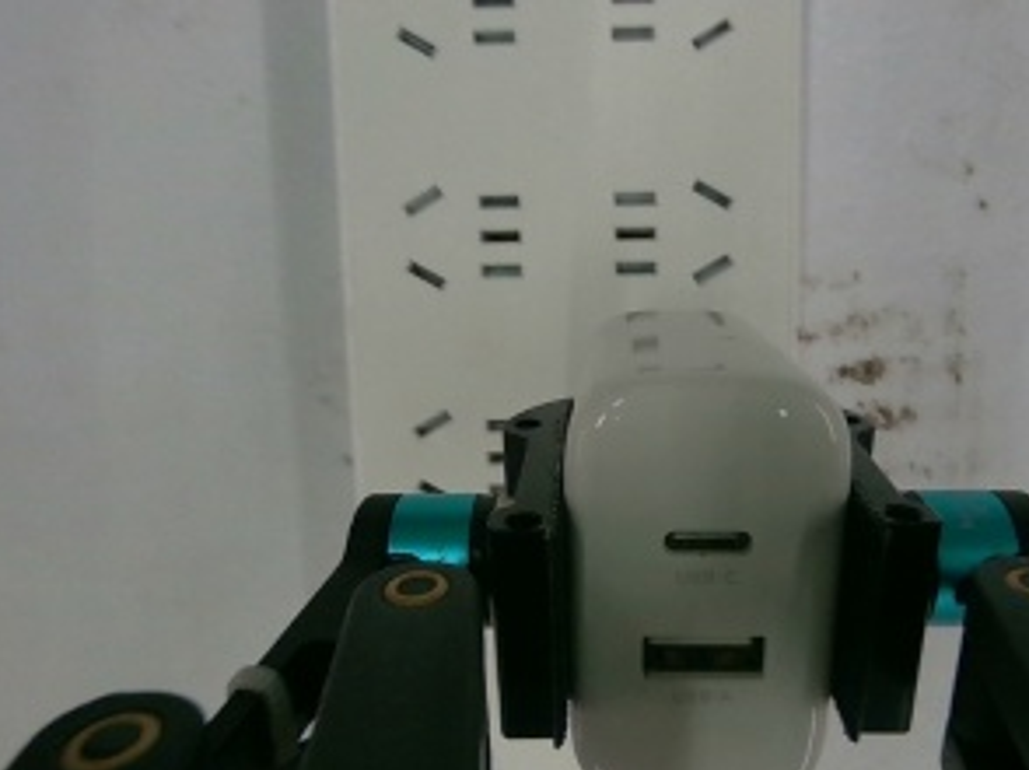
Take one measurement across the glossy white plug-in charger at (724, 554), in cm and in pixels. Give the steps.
True span: about 2.8 cm
Edges: (575, 554), (838, 554)
Span in the image = 838 - 575 = 263 px
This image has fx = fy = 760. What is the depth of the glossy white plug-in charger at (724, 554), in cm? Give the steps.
Depth = focal length * true span / span in the image = 760 * 2.8 / 263 = 8.1 cm
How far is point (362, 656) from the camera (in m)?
0.061
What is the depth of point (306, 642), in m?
0.071
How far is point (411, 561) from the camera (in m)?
0.082
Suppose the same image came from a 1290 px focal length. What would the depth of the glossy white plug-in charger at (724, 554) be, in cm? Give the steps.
Depth = focal length * true span / span in the image = 1290 * 2.8 / 263 = 13.7 cm
